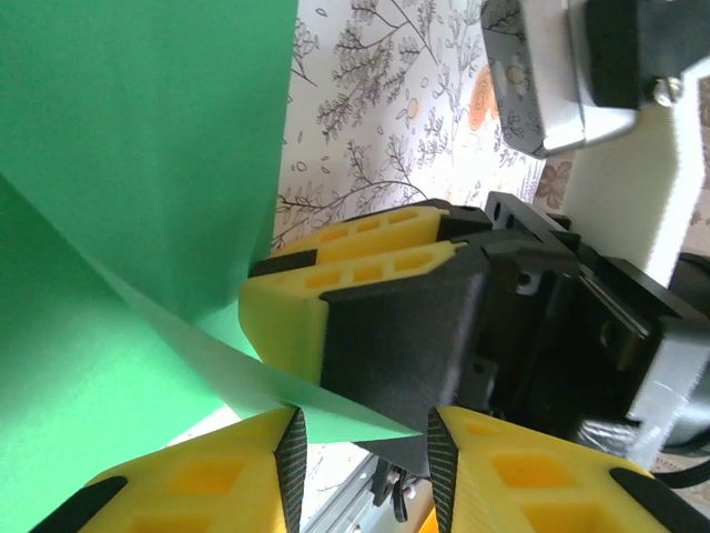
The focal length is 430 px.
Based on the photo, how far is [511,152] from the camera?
0.388m

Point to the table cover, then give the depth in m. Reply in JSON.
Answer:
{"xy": [377, 111], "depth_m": 0.170}

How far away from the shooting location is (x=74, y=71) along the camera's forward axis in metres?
0.077

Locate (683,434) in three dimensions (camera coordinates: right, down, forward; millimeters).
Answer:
(88, 45, 116)

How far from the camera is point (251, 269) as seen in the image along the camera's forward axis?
0.137 m

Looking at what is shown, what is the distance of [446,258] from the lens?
104 mm

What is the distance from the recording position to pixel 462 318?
0.321 ft

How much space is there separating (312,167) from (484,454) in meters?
0.107

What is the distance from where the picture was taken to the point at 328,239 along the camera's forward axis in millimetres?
146

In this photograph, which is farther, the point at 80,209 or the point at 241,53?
the point at 241,53

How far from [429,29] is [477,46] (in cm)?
6.5

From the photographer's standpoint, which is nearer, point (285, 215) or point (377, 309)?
point (377, 309)

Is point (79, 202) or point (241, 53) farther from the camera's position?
point (241, 53)

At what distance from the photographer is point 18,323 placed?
3.27 inches

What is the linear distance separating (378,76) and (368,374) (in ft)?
0.372

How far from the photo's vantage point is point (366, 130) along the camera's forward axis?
0.551 ft

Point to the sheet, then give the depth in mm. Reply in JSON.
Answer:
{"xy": [134, 133], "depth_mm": 90}

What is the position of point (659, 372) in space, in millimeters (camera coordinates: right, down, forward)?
(58, 20, 83)
